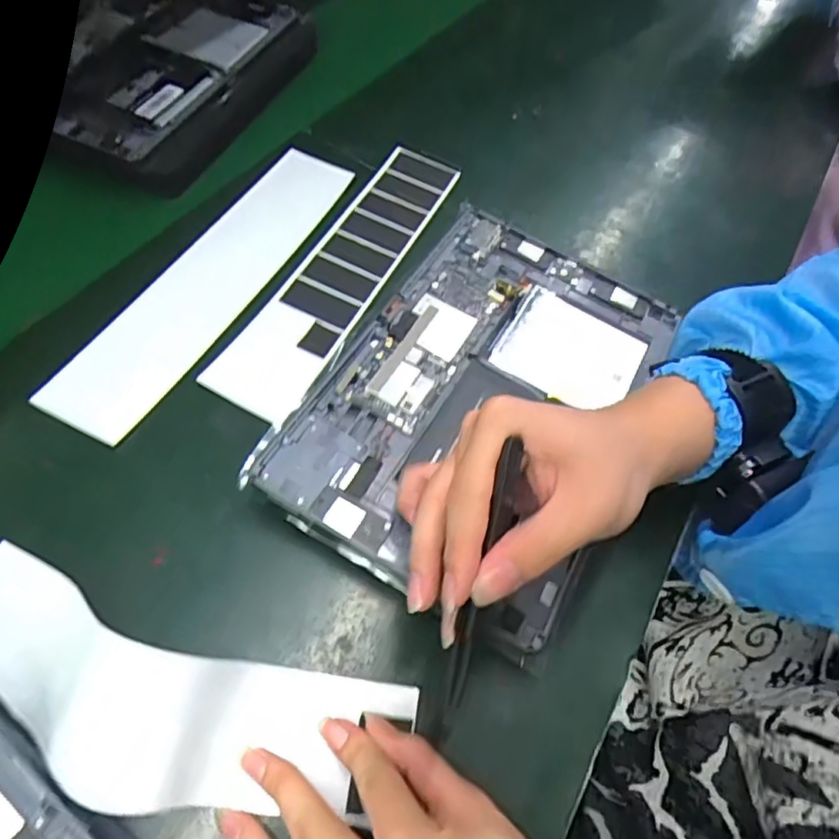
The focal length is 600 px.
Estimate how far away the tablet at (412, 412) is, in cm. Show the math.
Opposite edges: (586, 264), (394, 590)
Actual size ≈ 22.6 cm
Size in pixels = √((586 - 394)² + (590 - 264)²) = 378 px
Distance = focal length · actual size / size in pixels = 600 · 22.6 / 378 = 35.9 cm
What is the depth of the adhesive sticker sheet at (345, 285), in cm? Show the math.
Opposite edges: (444, 164), (235, 405)
Actual size ≈ 22.2 cm
Size in pixels = √((444 - 235)² + (405 - 164)²) = 319 px
Distance = focal length · actual size / size in pixels = 600 · 22.2 / 319 = 41.8 cm
